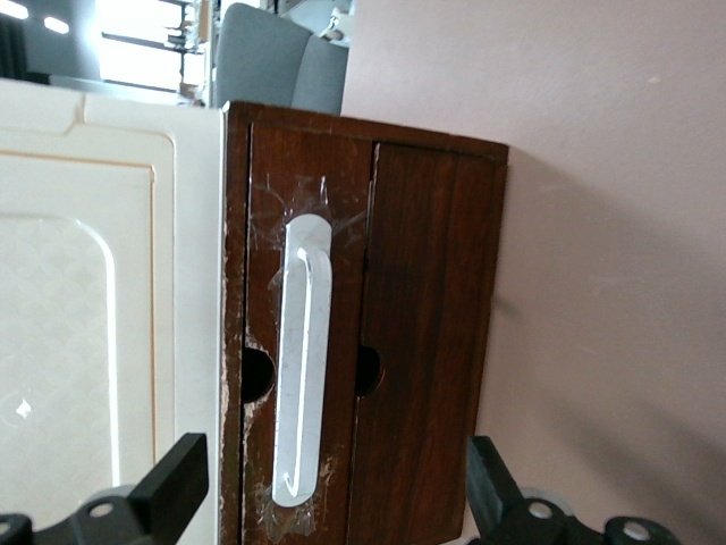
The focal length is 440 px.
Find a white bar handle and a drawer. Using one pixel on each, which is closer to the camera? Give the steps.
White bar handle: pixel (302, 363), depth: about 27.2 cm
Drawer: pixel (363, 329), depth: about 31.8 cm
Depths: 27.2 < 31.8
Closer to the camera: white bar handle
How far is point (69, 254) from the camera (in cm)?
25.0
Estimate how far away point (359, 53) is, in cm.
61.1
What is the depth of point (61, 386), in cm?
26.2
